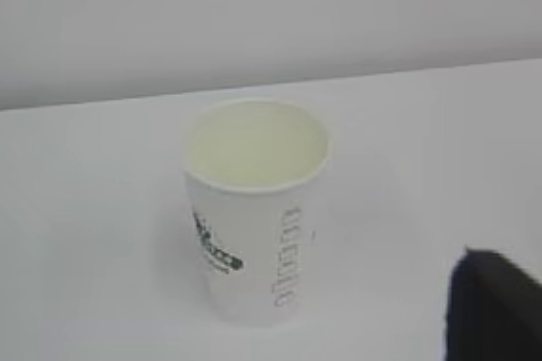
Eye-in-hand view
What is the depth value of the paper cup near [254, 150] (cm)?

55.8 cm

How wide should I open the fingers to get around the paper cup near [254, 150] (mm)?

68 mm

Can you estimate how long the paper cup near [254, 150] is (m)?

0.130 m

